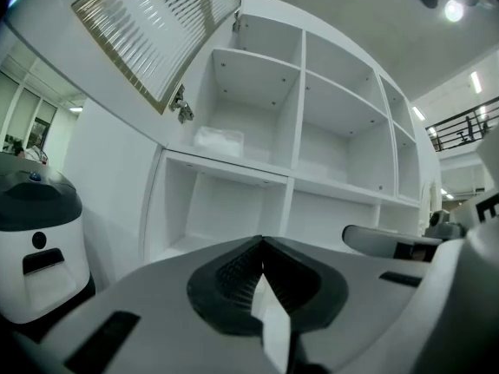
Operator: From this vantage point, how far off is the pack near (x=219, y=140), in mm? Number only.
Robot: 265
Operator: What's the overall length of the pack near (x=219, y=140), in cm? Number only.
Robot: 10.6
